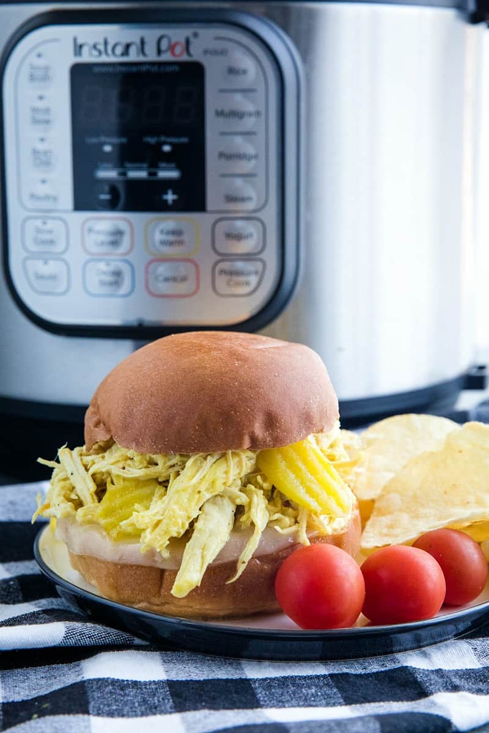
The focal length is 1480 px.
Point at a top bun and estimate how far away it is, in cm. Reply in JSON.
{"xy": [213, 395], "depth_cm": 53.1}
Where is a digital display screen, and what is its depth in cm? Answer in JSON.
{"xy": [139, 136], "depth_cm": 65.1}
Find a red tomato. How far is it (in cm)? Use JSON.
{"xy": [320, 587], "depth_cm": 51.0}
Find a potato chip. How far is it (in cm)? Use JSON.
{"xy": [393, 451], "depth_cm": 64.1}
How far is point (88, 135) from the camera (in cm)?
65.5
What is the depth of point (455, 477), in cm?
59.6
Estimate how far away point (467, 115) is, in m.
0.70
